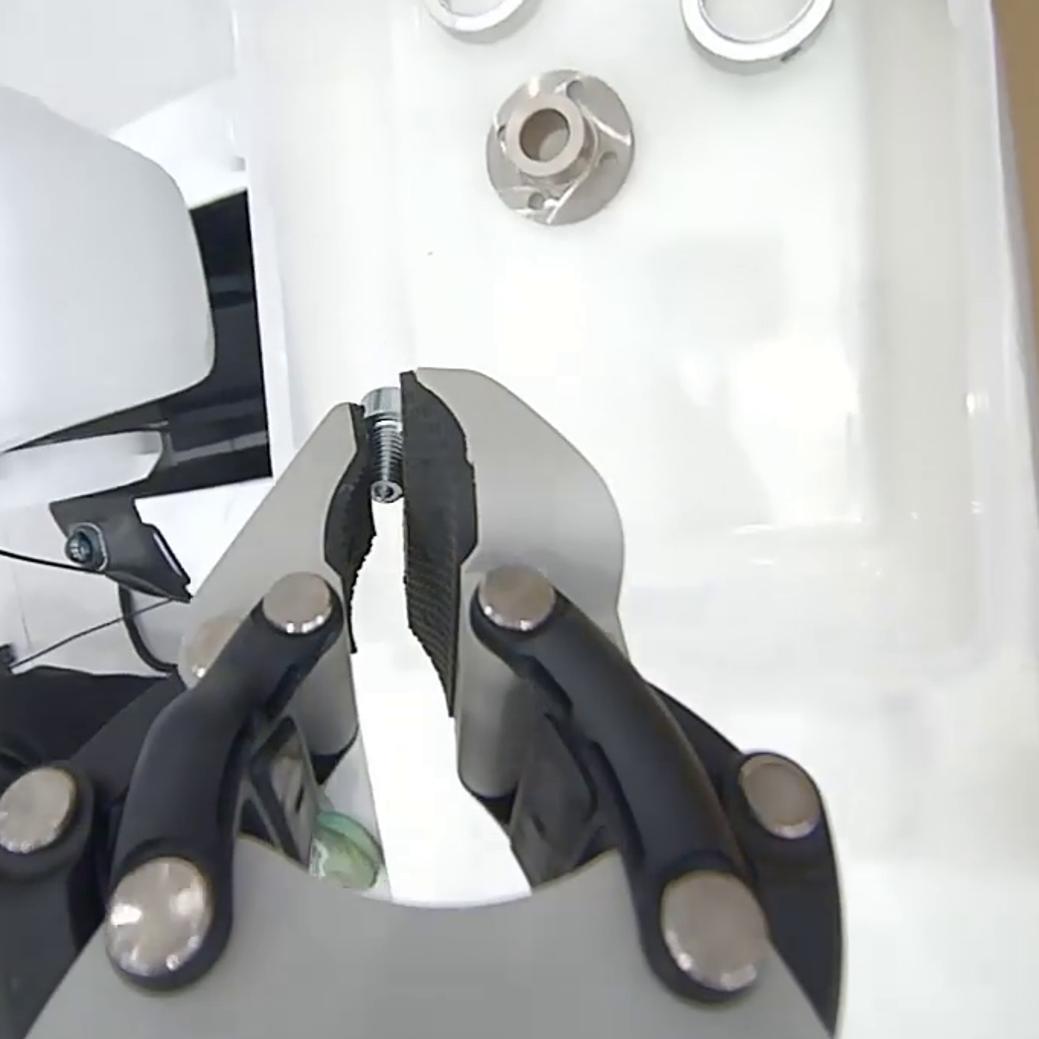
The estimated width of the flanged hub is 5.5 cm.
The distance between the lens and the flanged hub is 25.9 cm.
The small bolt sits 12.7 cm from the camera.
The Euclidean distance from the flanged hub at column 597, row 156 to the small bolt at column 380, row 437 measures 17.8 cm.
